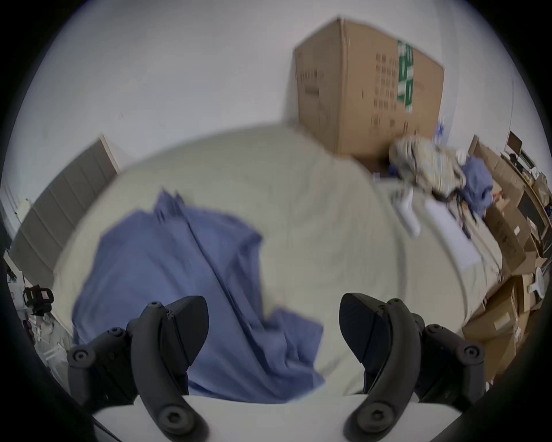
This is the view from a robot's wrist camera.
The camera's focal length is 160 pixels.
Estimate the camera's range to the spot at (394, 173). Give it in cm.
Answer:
Approximately 45.7 cm.
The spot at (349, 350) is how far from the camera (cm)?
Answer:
Around 17.2 cm.
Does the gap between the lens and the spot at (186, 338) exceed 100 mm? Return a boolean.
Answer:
false
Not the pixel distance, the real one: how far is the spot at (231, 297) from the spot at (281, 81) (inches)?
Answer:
Around 44.4 in, point to point.
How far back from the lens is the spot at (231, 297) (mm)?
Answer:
The spot at (231, 297) sits about 249 mm away.
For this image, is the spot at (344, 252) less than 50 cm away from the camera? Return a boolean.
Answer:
true
